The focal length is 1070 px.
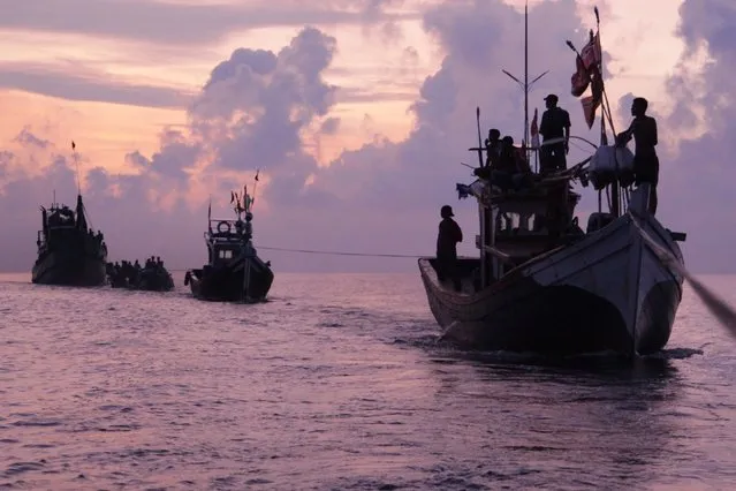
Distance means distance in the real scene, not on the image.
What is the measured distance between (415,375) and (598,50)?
7.84 m

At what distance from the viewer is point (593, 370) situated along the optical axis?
1978 centimetres

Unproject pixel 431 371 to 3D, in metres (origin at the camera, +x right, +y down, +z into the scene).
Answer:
(1.21, 2.41, 20.39)

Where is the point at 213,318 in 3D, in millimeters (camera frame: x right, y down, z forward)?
(-6618, 3136, 45688)

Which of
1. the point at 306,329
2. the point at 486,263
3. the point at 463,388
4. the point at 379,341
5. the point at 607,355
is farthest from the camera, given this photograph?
the point at 306,329

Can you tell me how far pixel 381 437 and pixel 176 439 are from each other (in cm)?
238

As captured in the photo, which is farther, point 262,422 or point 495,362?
point 495,362

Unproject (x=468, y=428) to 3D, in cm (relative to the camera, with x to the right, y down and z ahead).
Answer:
(122, 222, 1298)

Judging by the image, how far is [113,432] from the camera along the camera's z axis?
42.8 feet

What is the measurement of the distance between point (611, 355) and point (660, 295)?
151cm

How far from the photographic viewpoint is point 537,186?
22.9 metres

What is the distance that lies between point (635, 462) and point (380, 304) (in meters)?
61.7

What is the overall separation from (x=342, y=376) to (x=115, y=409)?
5.79 meters

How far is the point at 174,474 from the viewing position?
1028cm

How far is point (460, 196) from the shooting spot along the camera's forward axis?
27516 millimetres

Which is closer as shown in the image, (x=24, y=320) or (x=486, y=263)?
(x=486, y=263)

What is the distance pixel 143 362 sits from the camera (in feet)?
78.1

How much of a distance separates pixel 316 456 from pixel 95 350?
1736cm

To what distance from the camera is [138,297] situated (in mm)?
76875

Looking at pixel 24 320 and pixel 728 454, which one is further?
pixel 24 320

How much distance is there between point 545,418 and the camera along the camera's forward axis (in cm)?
1370

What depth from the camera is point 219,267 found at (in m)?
66.2

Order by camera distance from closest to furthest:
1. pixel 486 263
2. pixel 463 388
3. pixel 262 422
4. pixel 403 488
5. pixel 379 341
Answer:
pixel 403 488, pixel 262 422, pixel 463 388, pixel 486 263, pixel 379 341
